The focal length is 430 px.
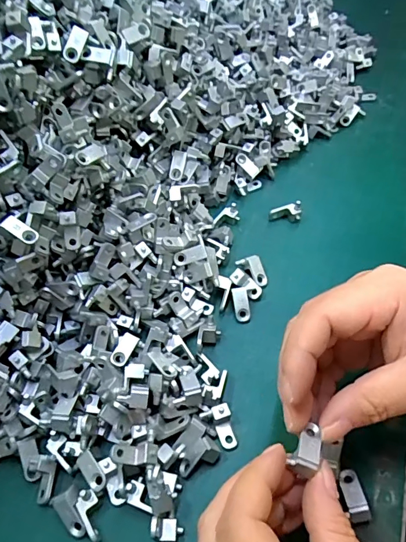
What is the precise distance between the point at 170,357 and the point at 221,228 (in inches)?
4.38

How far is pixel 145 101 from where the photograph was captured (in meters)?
0.30

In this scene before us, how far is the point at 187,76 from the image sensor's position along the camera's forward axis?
1.071 feet

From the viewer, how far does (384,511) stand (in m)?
0.22

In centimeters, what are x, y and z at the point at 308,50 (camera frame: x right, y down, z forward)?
(10.4, -21.8, 42.3)

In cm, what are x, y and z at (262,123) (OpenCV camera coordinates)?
(5.0, -12.4, 36.1)

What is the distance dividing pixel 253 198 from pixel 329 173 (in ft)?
0.25

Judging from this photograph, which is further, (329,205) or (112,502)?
(329,205)

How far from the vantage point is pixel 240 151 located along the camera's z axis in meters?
0.35

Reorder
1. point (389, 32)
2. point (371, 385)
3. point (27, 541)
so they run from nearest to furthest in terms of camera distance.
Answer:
point (371, 385) → point (27, 541) → point (389, 32)

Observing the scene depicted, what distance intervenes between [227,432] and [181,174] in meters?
0.18

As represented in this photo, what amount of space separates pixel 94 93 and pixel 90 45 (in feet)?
0.09

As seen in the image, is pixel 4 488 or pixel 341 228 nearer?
pixel 4 488

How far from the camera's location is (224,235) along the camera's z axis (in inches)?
12.63

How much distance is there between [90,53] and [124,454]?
0.791ft

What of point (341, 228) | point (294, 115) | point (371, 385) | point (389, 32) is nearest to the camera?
point (371, 385)

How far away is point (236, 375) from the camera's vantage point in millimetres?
268

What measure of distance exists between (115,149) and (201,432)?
196 mm

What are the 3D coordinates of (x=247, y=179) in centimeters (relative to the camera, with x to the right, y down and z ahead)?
(3.8, -7.7, 36.0)

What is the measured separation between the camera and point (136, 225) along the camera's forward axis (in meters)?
0.29

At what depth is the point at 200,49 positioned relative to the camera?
0.35 metres

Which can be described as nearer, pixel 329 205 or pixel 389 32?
pixel 329 205

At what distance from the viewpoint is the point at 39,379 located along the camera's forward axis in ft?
0.85
